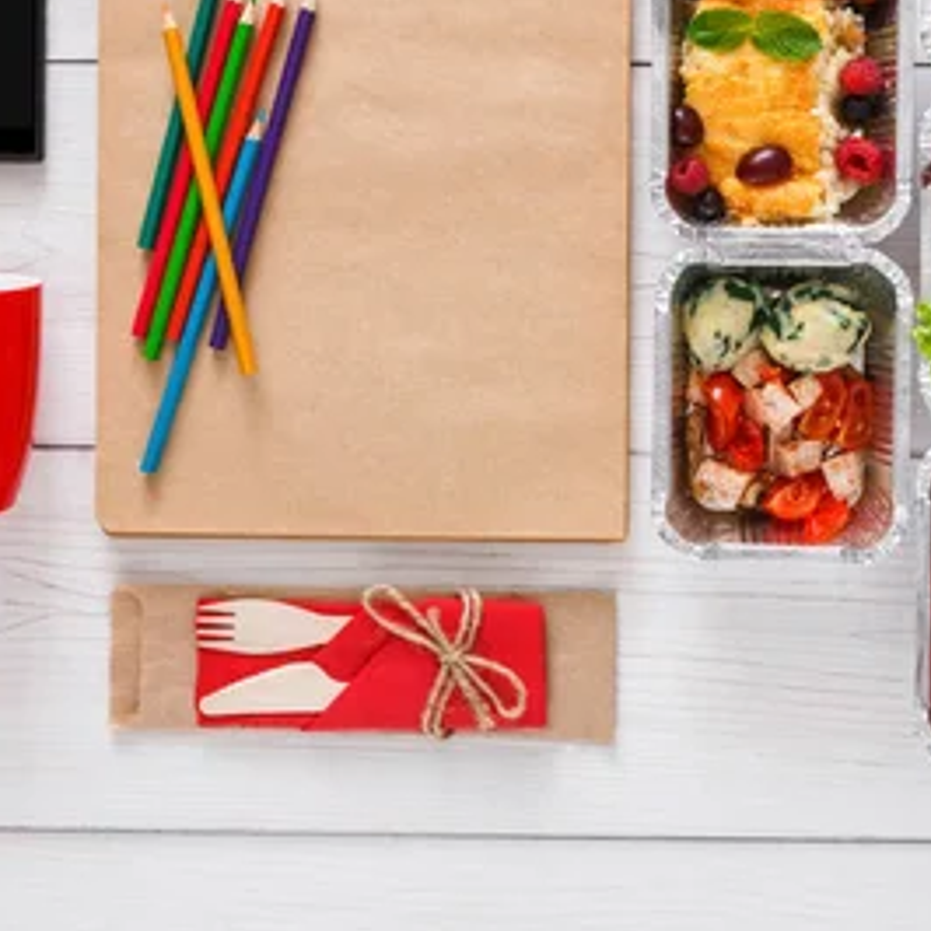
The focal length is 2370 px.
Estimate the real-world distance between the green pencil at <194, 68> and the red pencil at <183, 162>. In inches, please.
1.6 inches
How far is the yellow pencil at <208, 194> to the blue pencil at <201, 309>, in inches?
2.1 inches
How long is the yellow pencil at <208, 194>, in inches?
6.5 inches
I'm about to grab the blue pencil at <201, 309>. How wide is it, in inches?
0.3 inches
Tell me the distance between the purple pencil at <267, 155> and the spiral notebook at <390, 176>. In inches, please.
2.1 inches
